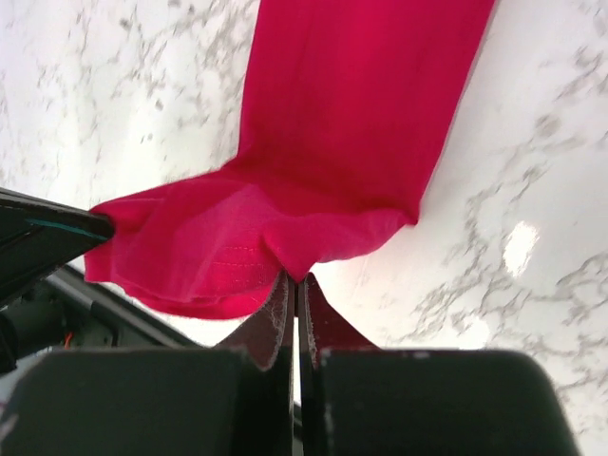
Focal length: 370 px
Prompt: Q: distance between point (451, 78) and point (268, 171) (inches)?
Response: approx. 5.8 inches

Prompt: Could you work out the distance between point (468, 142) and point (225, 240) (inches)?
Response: approx. 7.2 inches

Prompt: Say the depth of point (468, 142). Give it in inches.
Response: approx. 9.9 inches

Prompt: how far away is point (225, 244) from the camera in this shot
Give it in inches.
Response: approx. 6.5 inches

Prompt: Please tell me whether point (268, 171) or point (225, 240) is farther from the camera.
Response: point (268, 171)

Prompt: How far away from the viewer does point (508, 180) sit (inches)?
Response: approx. 9.6 inches

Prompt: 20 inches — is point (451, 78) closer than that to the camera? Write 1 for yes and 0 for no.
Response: 1

